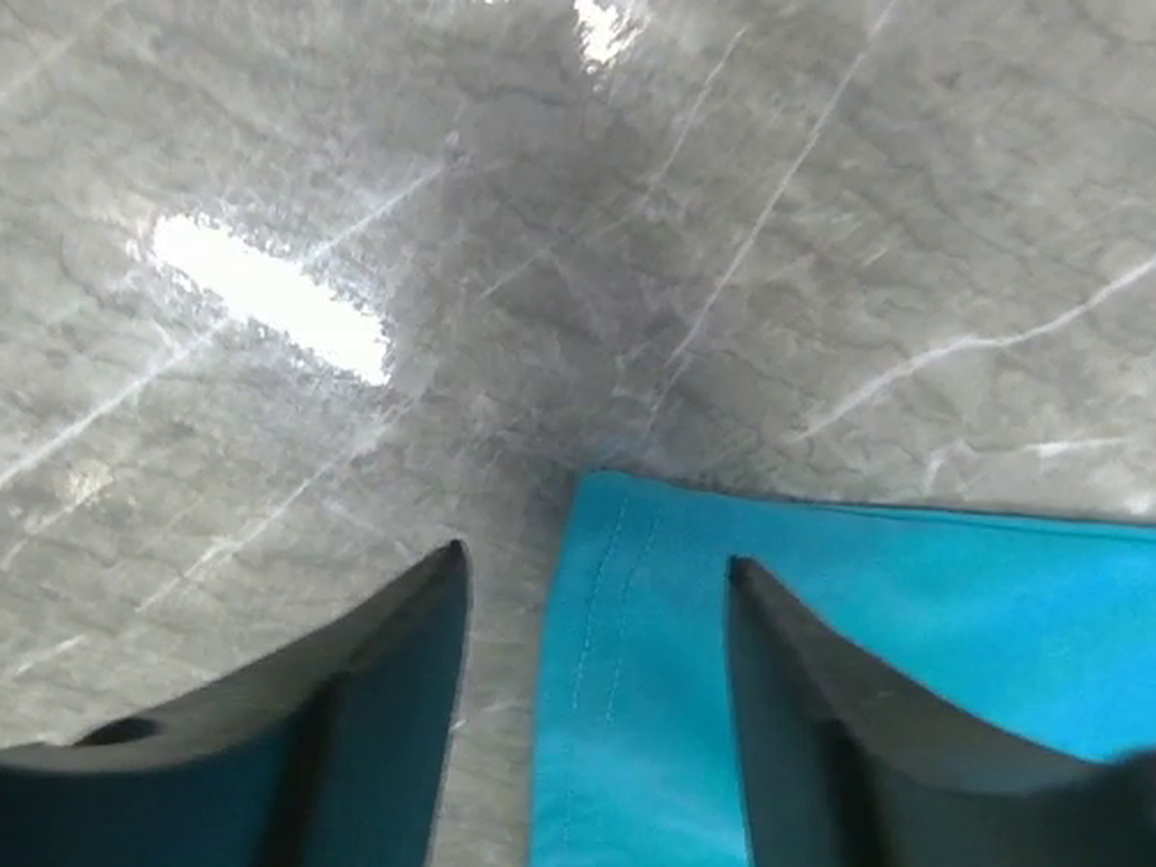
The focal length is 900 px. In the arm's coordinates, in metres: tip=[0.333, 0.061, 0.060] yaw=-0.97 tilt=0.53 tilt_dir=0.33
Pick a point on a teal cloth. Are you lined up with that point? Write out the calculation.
Teal cloth: pixel (1106, 642)
Where the gripper would land: (569, 462)
Offset right in the picture: about 0.138 m
Offset up in the picture: about -0.055 m
Picture right, in the arm's axes = (cos(yaw), sin(yaw)) = (cos(-0.97), sin(-0.97)) = (0.565, -0.825)
Picture up, in the arm's axes = (-sin(yaw), cos(yaw)) = (0.825, 0.565)
Move = offset right * picture right + offset up * picture up = 0.138 * (0.565, -0.825) + (-0.055) * (0.825, 0.565) = (0.033, -0.145) m
New position = tip + move = (0.333, 0.061) + (0.033, -0.145) = (0.366, -0.084) m
Distance to move = sqrt(0.033^2 + (-0.145)^2) = 0.149 m
Lined up (within 0.02 m)? 0.149 >= 0.02, so no
